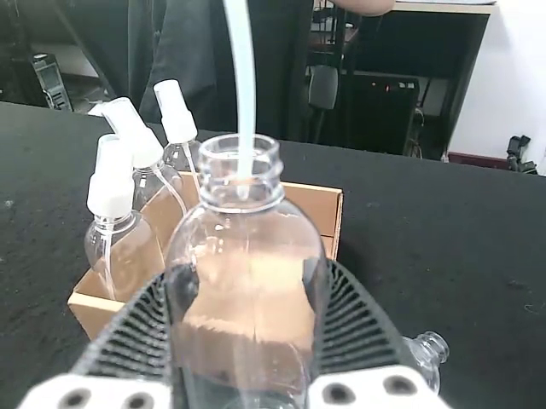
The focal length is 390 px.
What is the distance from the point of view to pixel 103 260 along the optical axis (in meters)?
0.221

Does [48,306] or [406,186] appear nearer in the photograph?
[48,306]

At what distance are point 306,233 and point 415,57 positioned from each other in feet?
5.742

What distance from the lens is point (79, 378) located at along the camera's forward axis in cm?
7.7

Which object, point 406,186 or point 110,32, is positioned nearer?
point 406,186

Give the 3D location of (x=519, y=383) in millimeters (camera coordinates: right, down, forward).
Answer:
(151, 108, 230)

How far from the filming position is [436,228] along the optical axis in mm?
333

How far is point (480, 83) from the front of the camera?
1540 mm

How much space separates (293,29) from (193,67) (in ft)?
0.530

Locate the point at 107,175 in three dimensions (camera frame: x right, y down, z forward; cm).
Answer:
(-8.2, -1.4, 20.1)

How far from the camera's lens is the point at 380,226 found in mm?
339

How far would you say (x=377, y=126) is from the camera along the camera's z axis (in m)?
1.620

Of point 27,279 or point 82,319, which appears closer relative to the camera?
point 82,319

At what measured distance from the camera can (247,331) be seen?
0.103 meters

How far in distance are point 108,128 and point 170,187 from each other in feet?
0.867

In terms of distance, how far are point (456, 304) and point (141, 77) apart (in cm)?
53.6

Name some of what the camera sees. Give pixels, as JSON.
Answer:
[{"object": "clear plastic bottle", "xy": [244, 256]}]

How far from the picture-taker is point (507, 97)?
4.779ft
